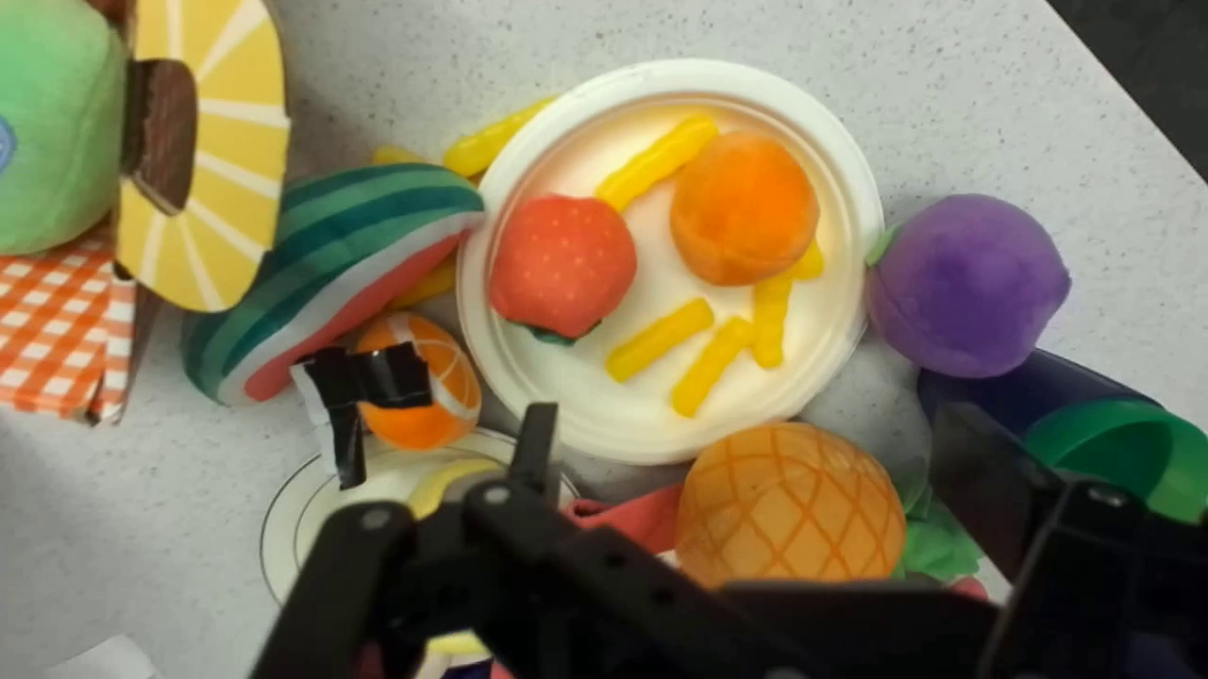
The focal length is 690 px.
**Width of the orange plushie @ column 746, row 207 please.
A: 1.9 cm
B: 2.7 cm
C: 3.8 cm
D: 5.3 cm**
D

**Judging by the image, how wide do you think the plush strawberry is?
A: 5.2 cm
B: 2.6 cm
C: 1.3 cm
D: 10.2 cm**
A

**Before the grasp: does the purple plushie @ column 967, row 285 fit within a 10 cm grip aperture?
A: No
B: Yes**
B

**What's the 3D distance the plush strawberry @ column 563, row 264 to the toy watermelon slice @ column 335, row 269?
A: 4.5 cm
B: 7.5 cm**
B

**Distance of the white plate @ column 654, row 284 relative to the orange plushie @ column 746, row 207?
A: 7.3 cm
B: 14.4 cm
C: 3.7 cm**
A

